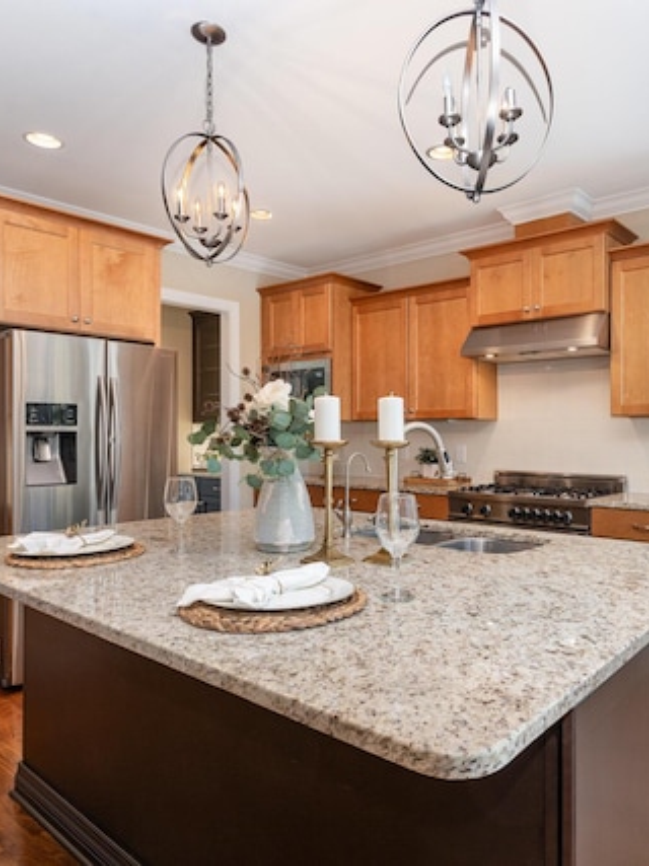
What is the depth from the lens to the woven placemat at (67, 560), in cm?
169.5
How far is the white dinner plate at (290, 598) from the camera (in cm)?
125.8
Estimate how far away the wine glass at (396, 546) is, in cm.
142.2
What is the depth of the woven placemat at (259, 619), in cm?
118.7
